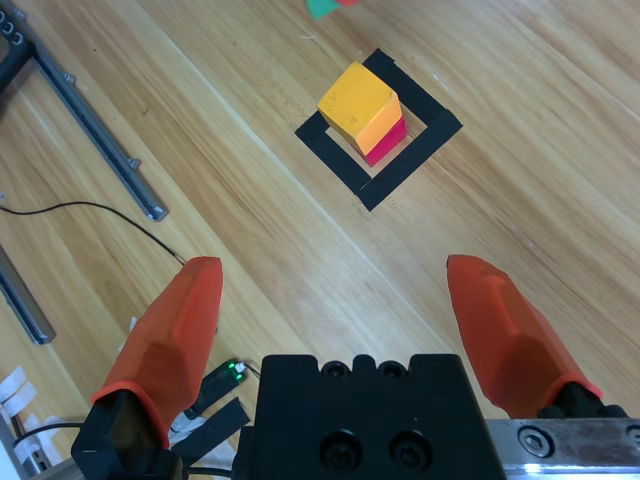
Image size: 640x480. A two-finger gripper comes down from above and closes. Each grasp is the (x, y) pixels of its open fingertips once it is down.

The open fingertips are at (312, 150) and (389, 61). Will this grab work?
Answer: Yes

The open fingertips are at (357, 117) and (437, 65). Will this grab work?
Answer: No

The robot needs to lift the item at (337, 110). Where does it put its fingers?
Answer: [[340, 71], [392, 160]]

